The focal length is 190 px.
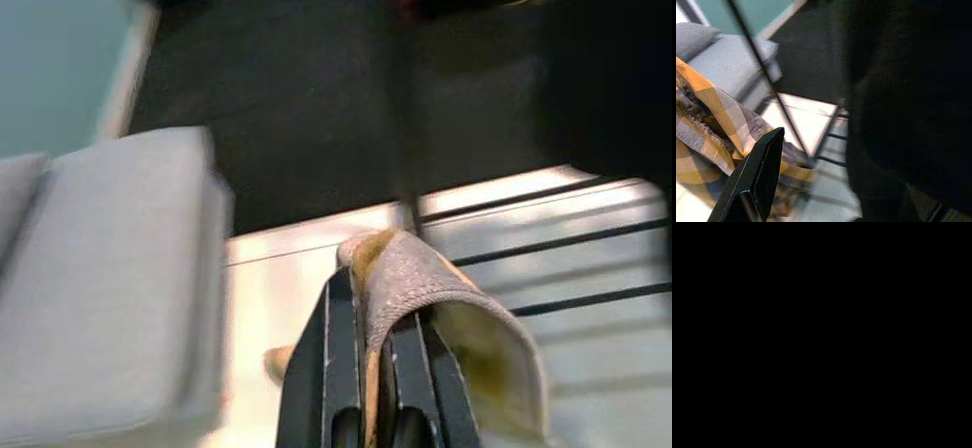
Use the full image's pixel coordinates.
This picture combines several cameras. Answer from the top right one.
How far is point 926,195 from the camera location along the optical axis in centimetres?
8.0

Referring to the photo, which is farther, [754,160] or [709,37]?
[709,37]

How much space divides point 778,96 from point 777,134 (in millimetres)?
296

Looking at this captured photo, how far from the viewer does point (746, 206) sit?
0.068 meters

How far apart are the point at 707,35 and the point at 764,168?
1.062m

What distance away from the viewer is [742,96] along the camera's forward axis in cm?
80.1

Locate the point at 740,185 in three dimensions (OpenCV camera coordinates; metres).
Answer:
(-0.031, 0.028, 0.069)

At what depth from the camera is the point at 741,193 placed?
0.066 m

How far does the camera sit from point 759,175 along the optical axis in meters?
0.074

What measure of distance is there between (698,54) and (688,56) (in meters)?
0.069

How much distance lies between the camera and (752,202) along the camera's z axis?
68mm

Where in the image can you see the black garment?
(898, 92)

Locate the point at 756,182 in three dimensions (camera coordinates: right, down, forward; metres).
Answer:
(-0.026, 0.028, 0.072)

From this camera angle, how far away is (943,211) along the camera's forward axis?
0.073 meters

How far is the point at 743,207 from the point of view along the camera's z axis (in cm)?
6.7

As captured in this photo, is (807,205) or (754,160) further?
(807,205)
